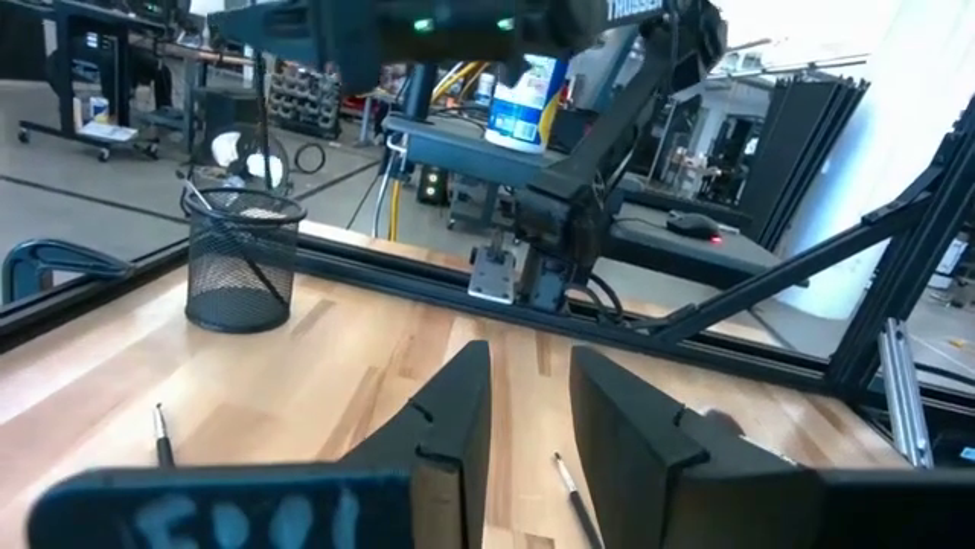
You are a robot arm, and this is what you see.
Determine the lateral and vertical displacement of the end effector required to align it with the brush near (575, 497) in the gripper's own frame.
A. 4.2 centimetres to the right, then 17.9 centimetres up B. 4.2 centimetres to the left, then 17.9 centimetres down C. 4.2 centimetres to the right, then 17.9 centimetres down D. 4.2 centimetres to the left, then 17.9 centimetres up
C
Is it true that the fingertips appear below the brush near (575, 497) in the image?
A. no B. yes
A
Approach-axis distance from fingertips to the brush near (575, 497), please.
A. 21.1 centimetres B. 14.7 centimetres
B
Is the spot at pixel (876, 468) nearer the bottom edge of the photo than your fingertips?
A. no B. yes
B
